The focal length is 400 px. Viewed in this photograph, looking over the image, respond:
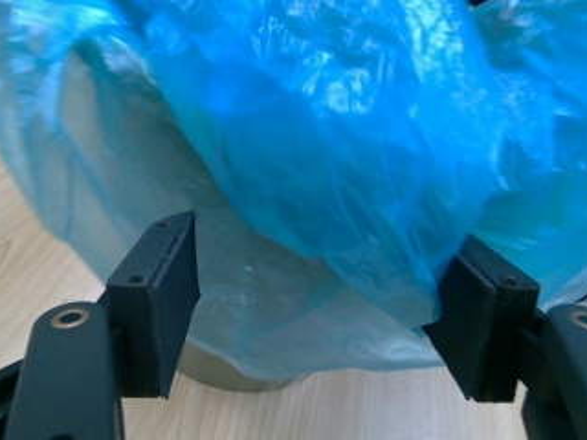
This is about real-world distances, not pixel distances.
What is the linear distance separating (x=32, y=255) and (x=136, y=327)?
0.248m

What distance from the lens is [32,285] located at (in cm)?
24.9

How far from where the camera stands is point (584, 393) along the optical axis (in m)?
0.054

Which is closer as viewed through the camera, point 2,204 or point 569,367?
point 569,367

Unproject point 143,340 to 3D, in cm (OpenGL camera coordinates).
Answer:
(-2.6, -2.1, -6.8)

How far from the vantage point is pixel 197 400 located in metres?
0.233

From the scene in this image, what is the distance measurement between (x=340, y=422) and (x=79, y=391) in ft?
0.763

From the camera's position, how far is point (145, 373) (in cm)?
7.0

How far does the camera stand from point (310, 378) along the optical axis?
26.4 cm

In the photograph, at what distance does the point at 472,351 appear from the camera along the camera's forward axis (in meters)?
0.078

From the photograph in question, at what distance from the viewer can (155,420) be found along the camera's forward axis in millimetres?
218

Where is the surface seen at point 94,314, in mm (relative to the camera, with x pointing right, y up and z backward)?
(-34, -16, -65)

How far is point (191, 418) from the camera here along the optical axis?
0.224 metres

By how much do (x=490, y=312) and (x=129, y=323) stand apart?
0.064 m

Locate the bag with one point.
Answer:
(318, 118)

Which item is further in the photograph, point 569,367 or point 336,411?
point 336,411

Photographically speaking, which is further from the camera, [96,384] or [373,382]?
[373,382]

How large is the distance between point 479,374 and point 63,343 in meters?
0.073
